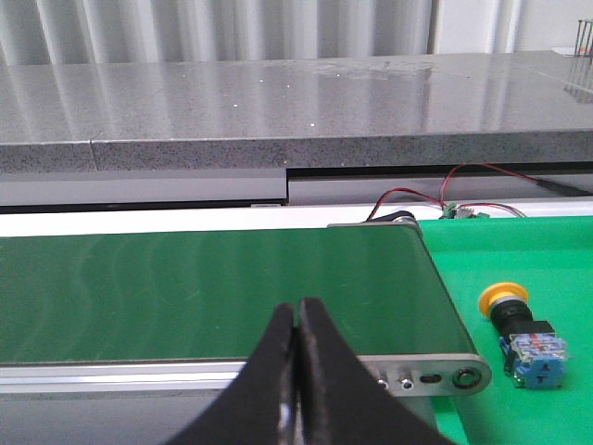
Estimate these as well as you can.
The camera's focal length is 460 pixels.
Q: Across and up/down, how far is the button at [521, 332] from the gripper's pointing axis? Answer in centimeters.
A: Right: 15.6 centimetres and down: 12.2 centimetres.
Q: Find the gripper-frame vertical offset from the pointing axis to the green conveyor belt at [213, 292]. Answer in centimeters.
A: Down: 9.2 centimetres.
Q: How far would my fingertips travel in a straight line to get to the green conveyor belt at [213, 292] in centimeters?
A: Roughly 20.9 centimetres.
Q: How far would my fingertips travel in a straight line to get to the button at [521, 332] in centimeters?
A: Roughly 26.5 centimetres.
